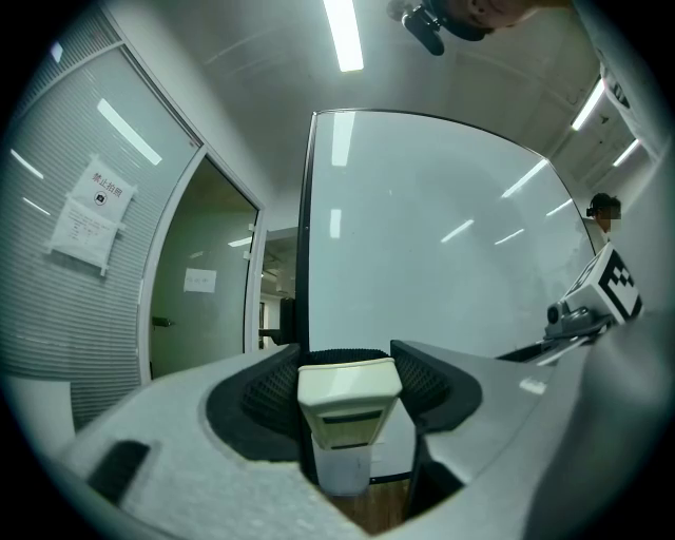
Prompt: Tell me how far into the scene the spot at pixel (372, 259) sits, measured from the camera. [centimeters] Number only.
Response: 23.7

Prompt: How far is the blocky cream eraser seen at (347, 392) from me, looking through this camera (centimeters)? Number only.
Response: 6.0

Prompt: If I drew a straight line from the blocky cream eraser seen at (347, 392) to the spot at pixel (386, 277), how long would it be (centimeters)? Number only.
Response: 18.5

Prompt: Work out how far the spot at pixel (327, 290) is from the spot at pixel (353, 327). [centimeters] Number only.
Response: 6.4

